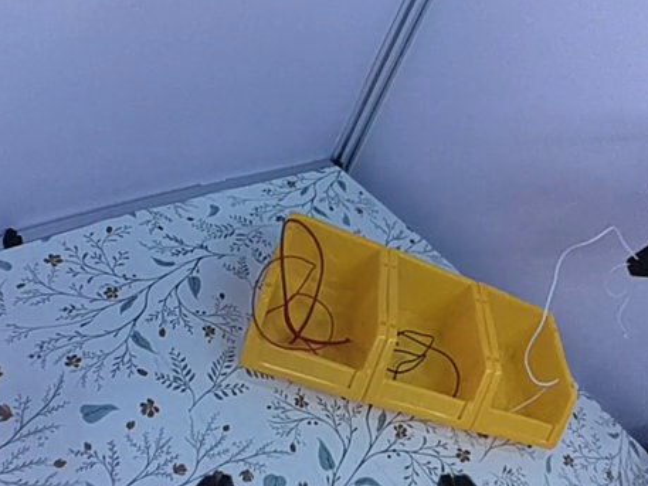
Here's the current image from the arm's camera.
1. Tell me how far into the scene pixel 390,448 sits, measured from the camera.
43.4 centimetres
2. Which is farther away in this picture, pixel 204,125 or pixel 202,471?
pixel 204,125
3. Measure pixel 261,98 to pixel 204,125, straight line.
8.9 centimetres
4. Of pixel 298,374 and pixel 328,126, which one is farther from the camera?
pixel 328,126
